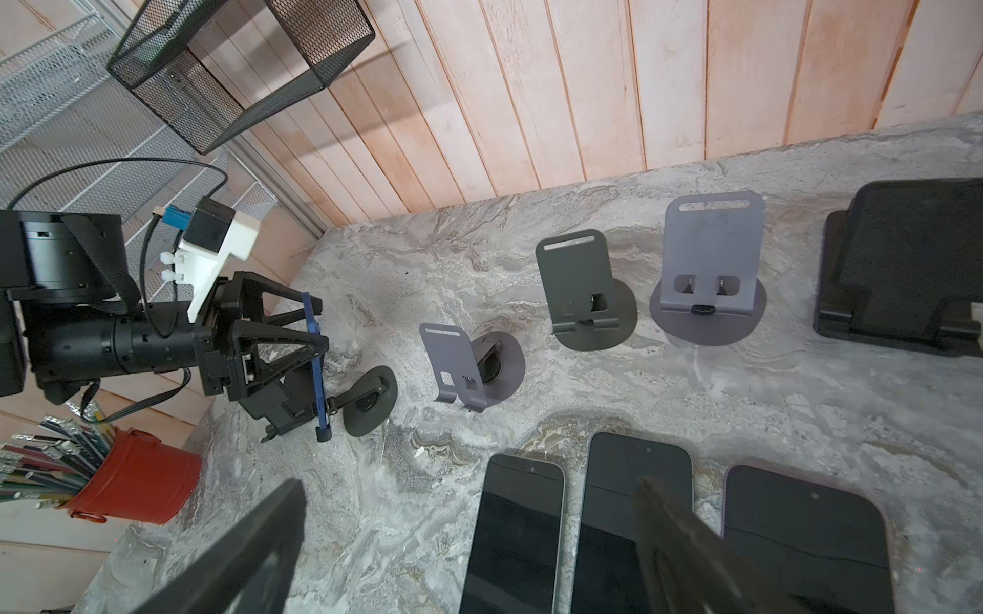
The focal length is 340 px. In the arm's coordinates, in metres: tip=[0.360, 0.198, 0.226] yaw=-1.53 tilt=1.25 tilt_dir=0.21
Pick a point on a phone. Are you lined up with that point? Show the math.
Phone: pixel (510, 580)
Going straight down, the gripper lands at: (616, 583)
Gap right in the picture ~ -0.077 m
Gap up in the picture ~ 0.004 m
Picture right, in the arm's axes = (cos(yaw), sin(yaw)) = (cos(-1.53), sin(-1.53)) = (0.041, -0.999)
Picture up, in the arm's axes = (-sin(yaw), cos(yaw)) = (0.999, 0.041)
Move = gap right * picture right + gap up * picture up = -0.077 * (0.041, -0.999) + 0.004 * (0.999, 0.041) = (0.001, 0.077) m
Goal = tip + move = (0.360, 0.198) + (0.001, 0.077) = (0.361, 0.275) m
Length of the move = sqrt(0.001**2 + 0.077**2) = 0.077 m
Lined up (within 0.02 m)? 0.077 >= 0.02, so no
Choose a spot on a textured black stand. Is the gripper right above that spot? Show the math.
Textured black stand: pixel (872, 254)
Going straight down, the gripper lands at: (616, 583)
Gap right in the picture ~ 0.206 m
Gap up in the picture ~ 0.141 m
Picture right, in the arm's axes = (cos(yaw), sin(yaw)) = (cos(-1.53), sin(-1.53)) = (0.041, -0.999)
Picture up, in the arm's axes = (-sin(yaw), cos(yaw)) = (0.999, 0.041)
Move = gap right * picture right + gap up * picture up = 0.206 * (0.041, -0.999) + 0.141 * (0.999, 0.041) = (0.149, -0.200) m
Goal = tip + move = (0.360, 0.198) + (0.149, -0.200) = (0.509, -0.002) m
Length of the move = sqrt(0.149**2 + (-0.200)**2) = 0.249 m
Lined up (within 0.02 m)? 0.249 >= 0.02, so no
